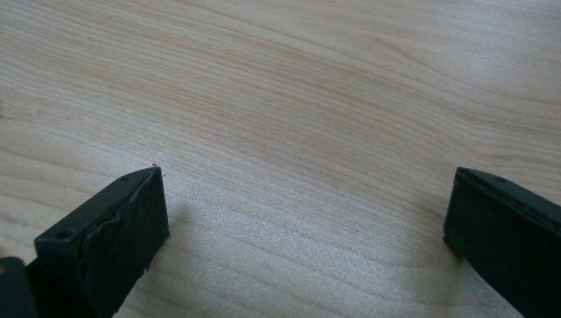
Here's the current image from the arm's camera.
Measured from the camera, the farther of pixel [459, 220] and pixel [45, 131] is pixel [45, 131].
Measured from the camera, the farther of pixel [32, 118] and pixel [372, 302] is pixel [32, 118].
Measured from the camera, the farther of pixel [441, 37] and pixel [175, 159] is pixel [441, 37].
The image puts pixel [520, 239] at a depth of 6.3 centimetres.
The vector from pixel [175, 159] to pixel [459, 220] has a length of 9.6 centimetres.
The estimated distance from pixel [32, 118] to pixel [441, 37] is 18.6 centimetres.
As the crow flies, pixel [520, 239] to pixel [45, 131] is 15.8 centimetres.
